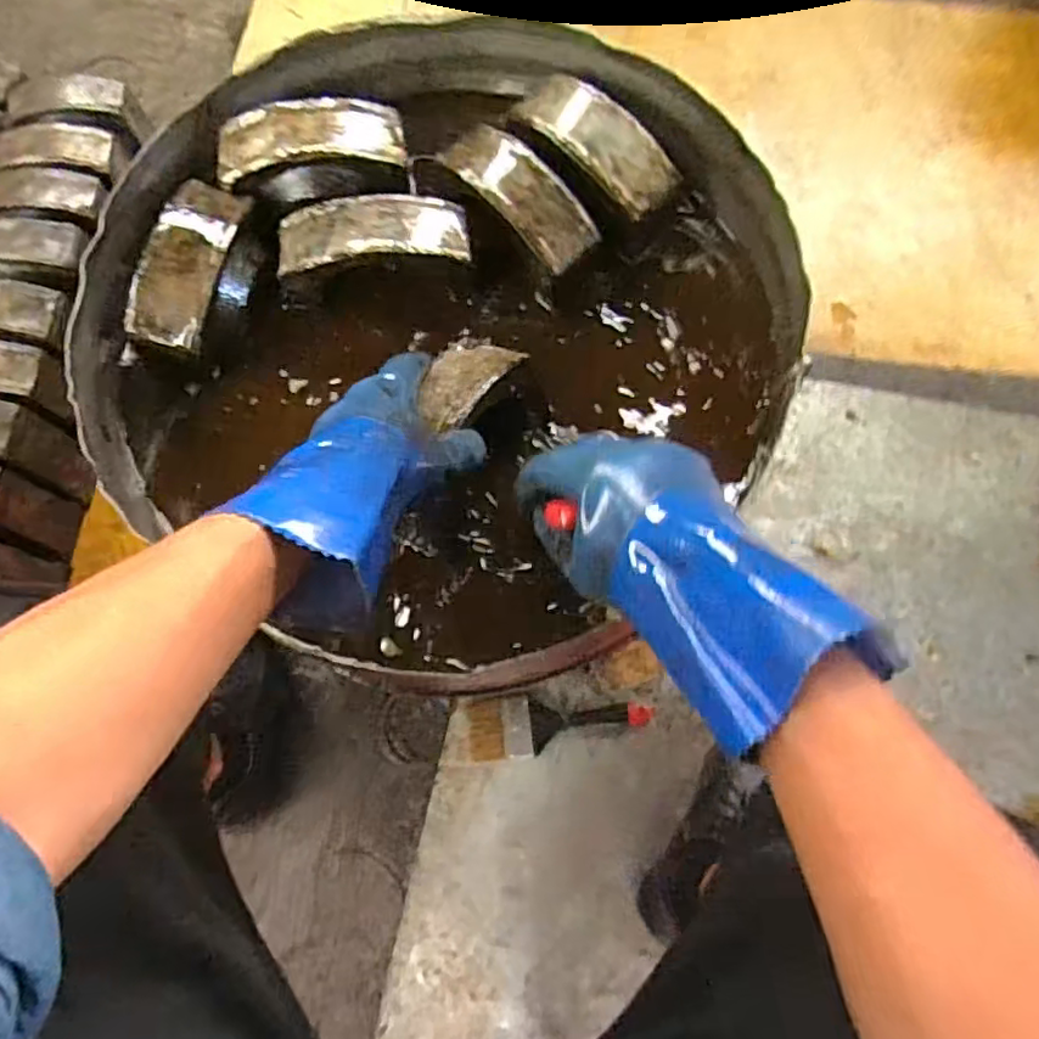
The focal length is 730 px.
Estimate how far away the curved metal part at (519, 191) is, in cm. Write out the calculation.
Opposite edges: (462, 134), (585, 256)
Actual span across the line of sight ≈ 14.6 cm
Span in pixels = sqrt((585 - 462)^2 + (256 - 134)^2) = 173 px
Distance from the camera = focal length * actual span / span in pixels = 730 * 14.6 / 173 = 61.6 cm
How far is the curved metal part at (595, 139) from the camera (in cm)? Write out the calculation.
Opposite edges: (536, 89), (668, 200)
Actual span across the line of sight ≈ 14.8 cm
Span in pixels = sqrt((668 - 536)^2 + (200 - 89)^2) = 172 px
Distance from the camera = focal length * actual span / span in pixels = 730 * 14.8 / 172 = 62.8 cm
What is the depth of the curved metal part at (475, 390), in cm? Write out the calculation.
Opposite edges: (427, 425), (525, 354)
Actual span across the line of sight ≈ 9.2 cm
Span in pixels = sqrt((525 - 427)^2 + (425 - 354)^2) = 121 px
Distance from the camera = focal length * actual span / span in pixels = 730 * 9.2 / 121 = 55.5 cm
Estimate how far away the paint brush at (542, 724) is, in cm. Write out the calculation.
Opposite edges: (447, 735), (653, 711)
Actual span across the line of sight ≈ 23.2 cm
Span in pixels = sqrt((653 - 447)^2 + (735 - 711)^2) = 207 px
Distance from the camera = focal length * actual span / span in pixels = 730 * 23.2 / 207 = 81.8 cm
